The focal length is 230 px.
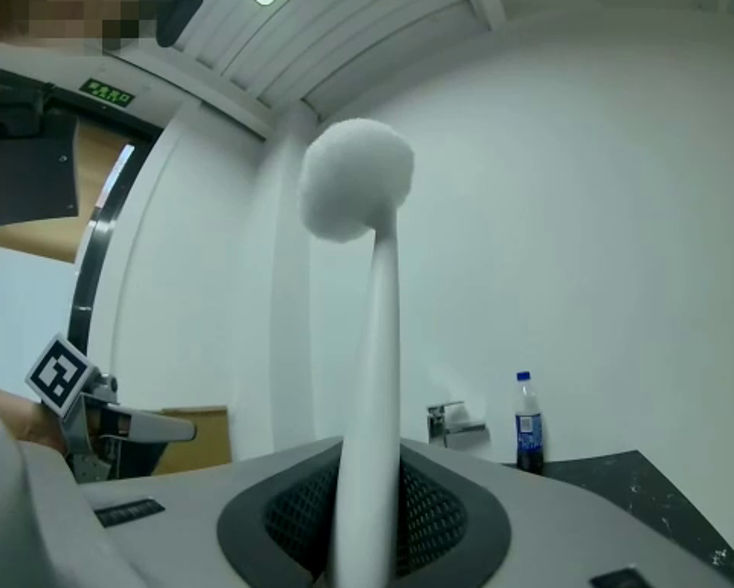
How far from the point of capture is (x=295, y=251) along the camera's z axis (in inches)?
44.30

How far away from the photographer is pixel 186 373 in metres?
0.911

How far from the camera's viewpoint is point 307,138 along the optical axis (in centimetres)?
147.5

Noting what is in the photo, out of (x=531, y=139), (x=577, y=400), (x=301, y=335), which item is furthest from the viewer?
(x=301, y=335)

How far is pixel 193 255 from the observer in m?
1.088

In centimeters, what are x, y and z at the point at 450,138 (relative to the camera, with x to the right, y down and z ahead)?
(34.7, -66.5, 85.7)

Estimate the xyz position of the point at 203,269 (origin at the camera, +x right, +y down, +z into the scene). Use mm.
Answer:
(-890, -150, 1116)

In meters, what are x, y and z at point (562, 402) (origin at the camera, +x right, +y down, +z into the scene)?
(0.519, 0.274, 0.454)

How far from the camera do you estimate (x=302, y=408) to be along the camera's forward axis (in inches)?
34.80

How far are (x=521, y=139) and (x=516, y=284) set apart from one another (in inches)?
22.44

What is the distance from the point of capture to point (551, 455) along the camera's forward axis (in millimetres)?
422

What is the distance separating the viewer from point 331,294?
1010 millimetres

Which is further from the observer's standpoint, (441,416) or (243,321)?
(243,321)

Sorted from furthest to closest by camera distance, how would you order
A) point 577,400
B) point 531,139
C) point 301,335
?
point 301,335
point 531,139
point 577,400

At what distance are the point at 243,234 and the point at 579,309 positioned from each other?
1.588 metres

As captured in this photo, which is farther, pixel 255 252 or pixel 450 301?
pixel 255 252

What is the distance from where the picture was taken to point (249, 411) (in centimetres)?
86.5

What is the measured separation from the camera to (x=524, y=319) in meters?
0.572

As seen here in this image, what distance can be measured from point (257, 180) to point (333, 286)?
1.015m

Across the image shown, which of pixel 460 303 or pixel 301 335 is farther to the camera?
pixel 301 335

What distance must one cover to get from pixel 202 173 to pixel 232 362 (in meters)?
1.200

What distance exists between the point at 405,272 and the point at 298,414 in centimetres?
72.0

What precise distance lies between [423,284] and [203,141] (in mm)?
1753
